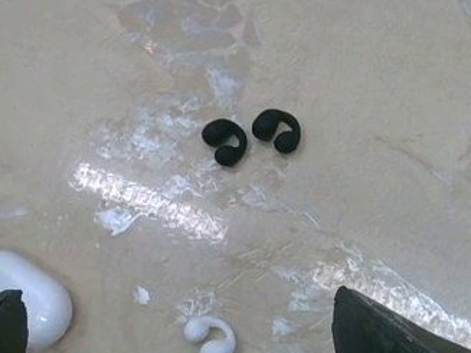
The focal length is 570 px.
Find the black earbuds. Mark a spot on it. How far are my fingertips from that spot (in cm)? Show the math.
Where the fingertips would meet: pixel (177, 301), depth ≈ 14.9 cm
Black earbuds: pixel (247, 136), depth ≈ 31.9 cm
Ahead = object depth - fingertip depth = 31.9 - 14.9 = 17.0 cm
Right of the fingertips ≈ 3.7 cm
Down from the fingertips ≈ -7.3 cm
Total distance = √(ahead² + right² + down²) = √(17.0² + 3.7² + (-7.3)²) = 18.9 cm
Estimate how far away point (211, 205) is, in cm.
31.5
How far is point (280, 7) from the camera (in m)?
0.34
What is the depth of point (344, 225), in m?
0.29
